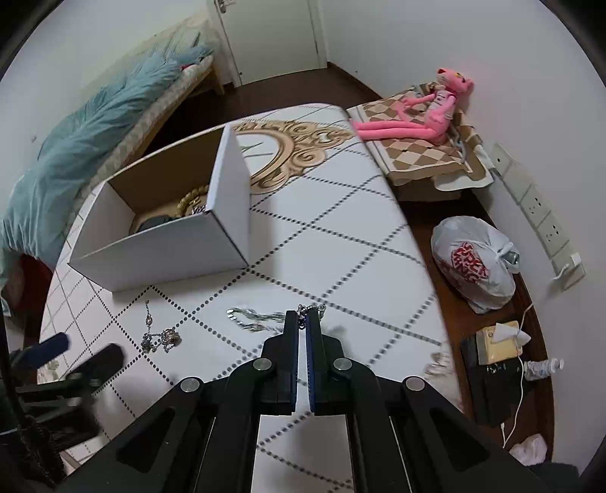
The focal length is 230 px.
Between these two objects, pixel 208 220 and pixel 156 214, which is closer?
pixel 208 220

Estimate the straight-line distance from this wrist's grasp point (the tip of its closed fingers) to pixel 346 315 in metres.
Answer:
0.041

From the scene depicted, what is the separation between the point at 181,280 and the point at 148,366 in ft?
0.283

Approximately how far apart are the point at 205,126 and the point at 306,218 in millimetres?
1637

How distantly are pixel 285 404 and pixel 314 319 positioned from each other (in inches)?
2.11

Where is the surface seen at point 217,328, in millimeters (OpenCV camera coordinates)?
(-64, 54, 165)

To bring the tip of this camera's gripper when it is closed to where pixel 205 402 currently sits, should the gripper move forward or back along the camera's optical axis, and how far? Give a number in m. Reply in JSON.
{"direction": "back", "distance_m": 0.066}

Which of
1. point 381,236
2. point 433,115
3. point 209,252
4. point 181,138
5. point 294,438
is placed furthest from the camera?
point 181,138

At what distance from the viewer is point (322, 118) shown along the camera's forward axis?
298 mm

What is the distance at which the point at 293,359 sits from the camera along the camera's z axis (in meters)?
0.084

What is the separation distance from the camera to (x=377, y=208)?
197mm

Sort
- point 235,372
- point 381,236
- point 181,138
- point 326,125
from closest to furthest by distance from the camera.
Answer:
point 235,372 → point 381,236 → point 326,125 → point 181,138

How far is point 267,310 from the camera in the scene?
0.167 m

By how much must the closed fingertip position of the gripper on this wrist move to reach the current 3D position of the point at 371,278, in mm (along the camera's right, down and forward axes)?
(50, -21, 37)

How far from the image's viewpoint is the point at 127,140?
0.523 meters

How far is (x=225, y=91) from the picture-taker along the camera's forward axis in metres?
1.785

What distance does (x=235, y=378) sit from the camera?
0.239 ft

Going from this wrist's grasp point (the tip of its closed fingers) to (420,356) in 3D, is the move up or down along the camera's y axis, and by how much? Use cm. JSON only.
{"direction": "down", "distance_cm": 2.9}

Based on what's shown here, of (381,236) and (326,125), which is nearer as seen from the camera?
(381,236)

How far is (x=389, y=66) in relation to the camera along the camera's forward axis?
82.0 centimetres

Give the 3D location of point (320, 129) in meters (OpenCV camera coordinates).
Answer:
(0.026, -0.172, 0.280)

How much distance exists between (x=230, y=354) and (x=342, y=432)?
9.6cm

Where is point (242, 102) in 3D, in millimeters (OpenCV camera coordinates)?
(-461, -1218, 1501)

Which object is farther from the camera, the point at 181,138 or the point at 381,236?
the point at 181,138

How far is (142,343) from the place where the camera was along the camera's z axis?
0.166m

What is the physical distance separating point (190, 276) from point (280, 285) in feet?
0.273

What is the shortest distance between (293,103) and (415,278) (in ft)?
5.180
